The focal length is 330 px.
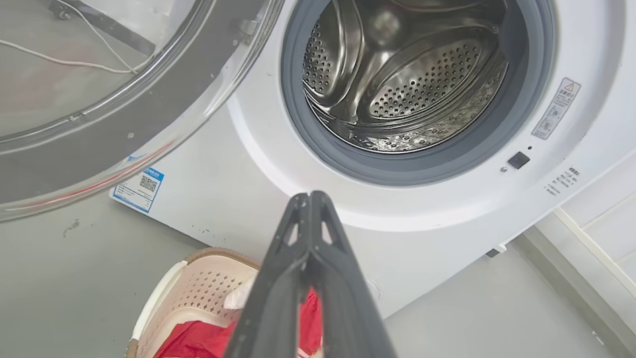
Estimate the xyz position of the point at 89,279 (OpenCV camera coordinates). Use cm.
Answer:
(-36.4, 15.9, 51.1)

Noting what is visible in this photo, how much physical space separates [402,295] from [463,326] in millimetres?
444

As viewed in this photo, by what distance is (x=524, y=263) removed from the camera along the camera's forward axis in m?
1.521

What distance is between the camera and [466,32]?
2.338ft

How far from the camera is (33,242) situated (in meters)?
0.501

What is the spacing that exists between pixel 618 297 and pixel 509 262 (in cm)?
60.9

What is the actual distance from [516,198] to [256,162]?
1.320 feet

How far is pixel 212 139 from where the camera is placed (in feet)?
1.614

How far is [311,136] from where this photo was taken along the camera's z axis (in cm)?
49.9

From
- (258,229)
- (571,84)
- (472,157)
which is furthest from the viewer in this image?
(258,229)

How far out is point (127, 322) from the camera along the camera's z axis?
19.54 inches

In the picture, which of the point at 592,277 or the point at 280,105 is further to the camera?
the point at 592,277

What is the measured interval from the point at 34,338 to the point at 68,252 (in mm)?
138

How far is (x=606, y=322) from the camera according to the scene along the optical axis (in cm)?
151.6

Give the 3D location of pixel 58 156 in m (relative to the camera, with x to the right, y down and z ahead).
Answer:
(-0.204, -0.017, 0.253)

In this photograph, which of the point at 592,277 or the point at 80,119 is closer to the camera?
the point at 80,119

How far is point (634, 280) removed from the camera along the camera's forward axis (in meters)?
1.426

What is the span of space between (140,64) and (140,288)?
41.6cm

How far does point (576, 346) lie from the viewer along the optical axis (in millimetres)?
1240

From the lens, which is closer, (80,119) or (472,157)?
(80,119)

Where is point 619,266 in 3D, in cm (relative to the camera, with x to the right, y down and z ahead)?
(136.7, 39.6, 144.0)

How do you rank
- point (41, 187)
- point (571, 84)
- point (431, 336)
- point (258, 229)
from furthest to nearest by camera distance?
point (431, 336) → point (258, 229) → point (571, 84) → point (41, 187)

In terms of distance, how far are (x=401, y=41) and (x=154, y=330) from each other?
0.747 meters
